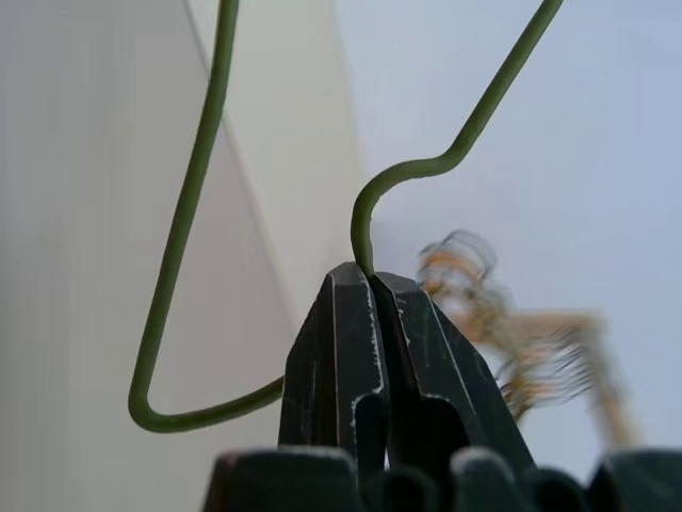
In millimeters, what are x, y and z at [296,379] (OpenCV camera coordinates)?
(-6, 20, 67)

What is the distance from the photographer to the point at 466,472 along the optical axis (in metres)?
0.052

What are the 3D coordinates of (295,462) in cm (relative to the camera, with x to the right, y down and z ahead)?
(-0.5, 2.5, 4.9)

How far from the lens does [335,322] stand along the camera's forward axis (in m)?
0.069

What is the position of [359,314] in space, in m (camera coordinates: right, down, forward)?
(0.004, 0.010, 0.071)

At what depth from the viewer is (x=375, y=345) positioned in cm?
6.6

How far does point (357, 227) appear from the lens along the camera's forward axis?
0.096m

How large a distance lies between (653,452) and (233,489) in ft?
0.163

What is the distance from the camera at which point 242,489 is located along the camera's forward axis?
0.047 metres

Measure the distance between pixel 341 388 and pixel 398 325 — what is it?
0.62 inches

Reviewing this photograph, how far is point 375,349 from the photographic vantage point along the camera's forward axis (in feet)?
0.214

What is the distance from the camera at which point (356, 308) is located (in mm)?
72

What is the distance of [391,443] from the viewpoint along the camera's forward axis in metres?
0.066

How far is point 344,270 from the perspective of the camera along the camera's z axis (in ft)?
0.291
